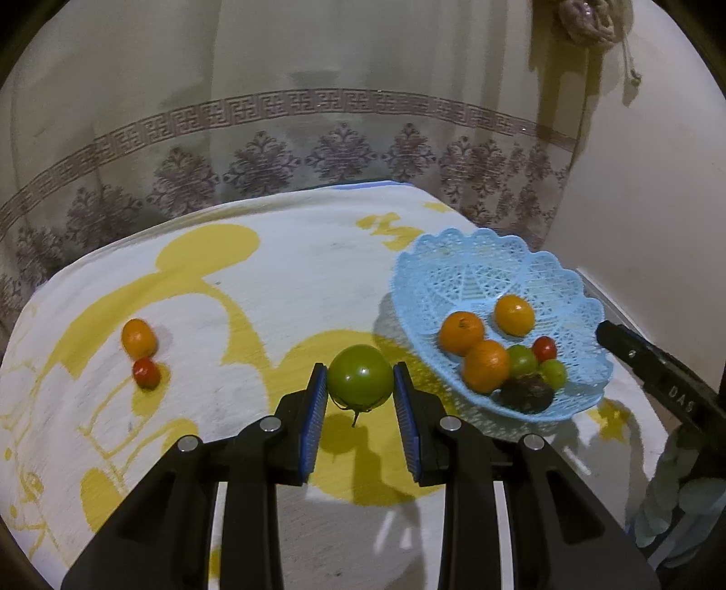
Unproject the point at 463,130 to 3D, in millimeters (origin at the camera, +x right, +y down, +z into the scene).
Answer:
(203, -331, 446)

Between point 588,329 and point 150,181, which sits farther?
point 150,181

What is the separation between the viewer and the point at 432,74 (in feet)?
1.384

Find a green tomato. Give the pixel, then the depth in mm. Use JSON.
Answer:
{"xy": [360, 379], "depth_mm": 110}

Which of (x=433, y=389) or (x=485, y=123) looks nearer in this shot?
(x=433, y=389)

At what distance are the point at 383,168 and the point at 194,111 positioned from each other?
39.5 cm

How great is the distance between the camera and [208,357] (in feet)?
0.711

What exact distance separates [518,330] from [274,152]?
46.2cm

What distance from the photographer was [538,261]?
0.862ft

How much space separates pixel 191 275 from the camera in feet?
0.935

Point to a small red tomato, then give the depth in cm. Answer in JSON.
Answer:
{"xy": [146, 372], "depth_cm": 17.8}

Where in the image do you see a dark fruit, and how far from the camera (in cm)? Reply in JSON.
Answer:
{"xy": [526, 393], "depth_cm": 15.6}

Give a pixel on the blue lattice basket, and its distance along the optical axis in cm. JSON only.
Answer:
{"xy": [481, 236], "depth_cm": 28.1}

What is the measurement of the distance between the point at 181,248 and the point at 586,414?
507 millimetres

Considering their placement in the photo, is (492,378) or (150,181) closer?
(492,378)

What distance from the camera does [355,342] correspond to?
0.239 metres

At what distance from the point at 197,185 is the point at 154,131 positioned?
138mm

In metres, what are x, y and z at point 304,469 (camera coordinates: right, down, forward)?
(-0.015, 0.047, 0.067)

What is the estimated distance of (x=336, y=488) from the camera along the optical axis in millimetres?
153

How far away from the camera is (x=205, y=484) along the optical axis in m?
0.058

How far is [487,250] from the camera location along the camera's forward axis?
284mm
